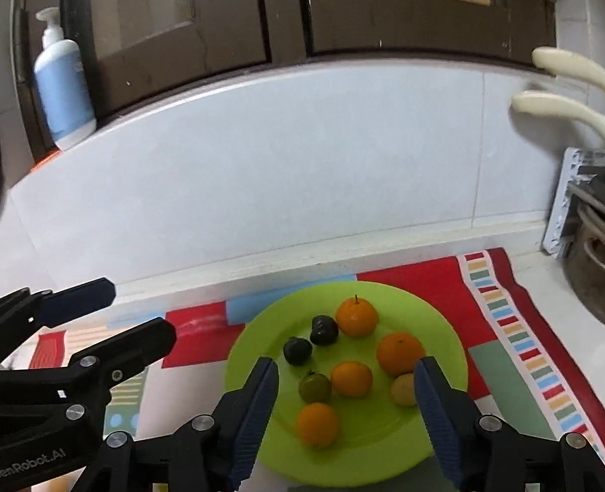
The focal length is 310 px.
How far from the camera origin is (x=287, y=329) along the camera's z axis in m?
0.31

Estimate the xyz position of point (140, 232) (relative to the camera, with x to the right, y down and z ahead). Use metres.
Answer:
(-0.189, -0.020, 0.325)

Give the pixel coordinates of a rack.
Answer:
(562, 201)

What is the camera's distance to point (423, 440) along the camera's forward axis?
182mm

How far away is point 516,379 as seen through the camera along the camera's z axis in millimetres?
214

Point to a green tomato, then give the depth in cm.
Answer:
(315, 388), 23.3 cm

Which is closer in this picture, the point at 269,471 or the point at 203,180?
the point at 269,471

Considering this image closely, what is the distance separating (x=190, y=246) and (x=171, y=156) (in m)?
0.10

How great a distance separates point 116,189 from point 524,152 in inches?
18.68

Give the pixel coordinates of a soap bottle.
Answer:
(62, 85)

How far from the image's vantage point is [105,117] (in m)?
0.31

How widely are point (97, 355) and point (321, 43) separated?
0.34 m

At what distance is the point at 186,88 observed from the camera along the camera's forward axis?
0.992ft

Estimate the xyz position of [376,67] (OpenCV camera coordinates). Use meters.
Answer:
(0.063, -0.170, 0.252)

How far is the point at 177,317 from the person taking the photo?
1.164 feet

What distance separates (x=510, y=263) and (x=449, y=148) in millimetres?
164

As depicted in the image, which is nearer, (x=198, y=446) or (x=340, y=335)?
(x=198, y=446)

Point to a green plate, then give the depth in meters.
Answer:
(391, 441), 0.191 meters

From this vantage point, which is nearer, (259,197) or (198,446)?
(198,446)

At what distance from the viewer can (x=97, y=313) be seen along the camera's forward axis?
1.188 ft

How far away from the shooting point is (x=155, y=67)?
0.29 m

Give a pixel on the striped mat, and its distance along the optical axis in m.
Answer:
[506, 331], 0.262 m

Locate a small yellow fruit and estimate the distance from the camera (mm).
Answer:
[402, 390], 216 mm
